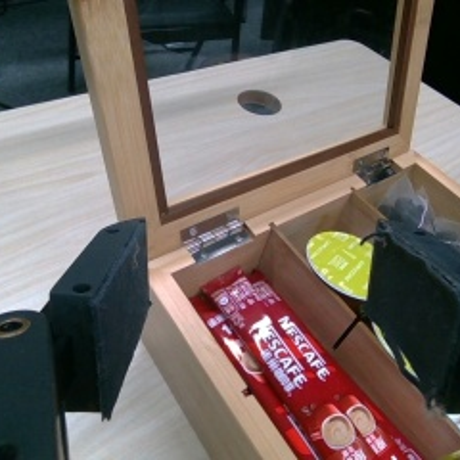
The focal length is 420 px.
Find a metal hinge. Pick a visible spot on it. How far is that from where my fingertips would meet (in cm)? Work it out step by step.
Where the fingertips would meet: at (261, 257), depth ≈ 11.4 cm
Metal hinge: at (213, 236), depth ≈ 22.8 cm
Ahead = object depth - fingertip depth = 22.8 - 11.4 = 11.4 cm
Right of the fingertips ≈ -1.6 cm
Down from the fingertips ≈ -0.4 cm
Total distance = sqrt(ahead^2 + right^2 + down^2) = sqrt(11.4^2 + (-1.6)^2 + (-0.4)^2) = 11.5 cm
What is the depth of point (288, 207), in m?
0.252
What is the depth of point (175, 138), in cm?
20.8
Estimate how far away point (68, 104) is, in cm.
40.8
